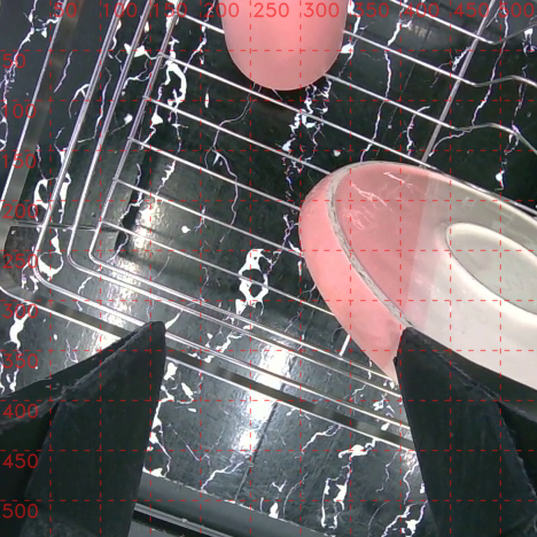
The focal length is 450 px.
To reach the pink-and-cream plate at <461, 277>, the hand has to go right.
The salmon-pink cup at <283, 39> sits 17 centimetres from the gripper's fingertips.
